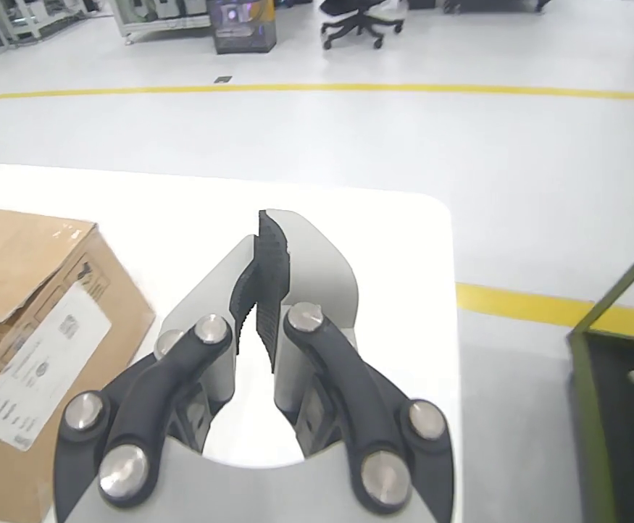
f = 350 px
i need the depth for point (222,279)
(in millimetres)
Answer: Approximately 104 millimetres
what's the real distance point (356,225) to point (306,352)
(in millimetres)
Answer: Approximately 383 millimetres
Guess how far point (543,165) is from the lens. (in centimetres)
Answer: Approximately 156.0 centimetres
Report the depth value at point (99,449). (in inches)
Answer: Approximately 2.4 inches
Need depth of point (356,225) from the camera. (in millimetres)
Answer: Approximately 457 millimetres
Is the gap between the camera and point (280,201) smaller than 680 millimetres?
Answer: Yes
